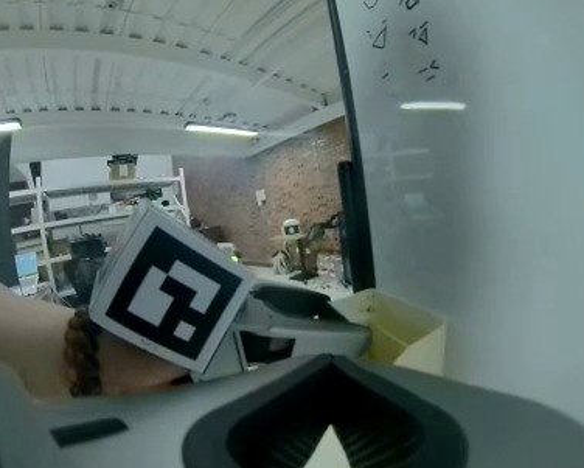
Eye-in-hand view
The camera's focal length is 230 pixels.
For this image, determine the depth of the box located at x=404, y=333.
A) 8.5 in
B) 5.6 in
Answer:
A) 8.5 in
For this image, determine the depth of point x=253, y=307.
A) 6.1 in
B) 4.3 in
C) 2.2 in
D) 3.1 in
Answer:
A) 6.1 in
For this image, determine the depth of point x=362, y=350.
A) 6.9 in
B) 10.5 in
C) 4.5 in
Answer:
A) 6.9 in
